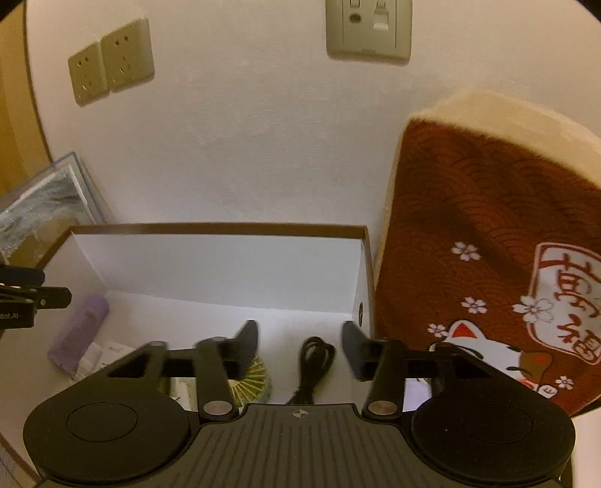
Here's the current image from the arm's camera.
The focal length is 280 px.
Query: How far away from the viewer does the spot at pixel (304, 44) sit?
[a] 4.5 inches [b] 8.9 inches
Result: b
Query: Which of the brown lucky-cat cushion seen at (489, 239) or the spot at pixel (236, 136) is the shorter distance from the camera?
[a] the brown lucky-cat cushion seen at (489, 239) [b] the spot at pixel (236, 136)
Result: a
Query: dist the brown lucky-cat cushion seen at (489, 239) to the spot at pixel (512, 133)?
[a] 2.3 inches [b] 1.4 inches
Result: a
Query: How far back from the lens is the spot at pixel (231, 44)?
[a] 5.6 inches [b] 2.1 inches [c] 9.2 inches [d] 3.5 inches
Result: c
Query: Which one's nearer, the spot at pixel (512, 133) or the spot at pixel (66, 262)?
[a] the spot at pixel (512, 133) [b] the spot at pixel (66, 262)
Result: a
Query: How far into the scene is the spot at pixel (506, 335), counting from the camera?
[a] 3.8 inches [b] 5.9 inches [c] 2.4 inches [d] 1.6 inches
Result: b
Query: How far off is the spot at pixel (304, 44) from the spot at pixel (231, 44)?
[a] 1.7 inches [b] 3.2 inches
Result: b
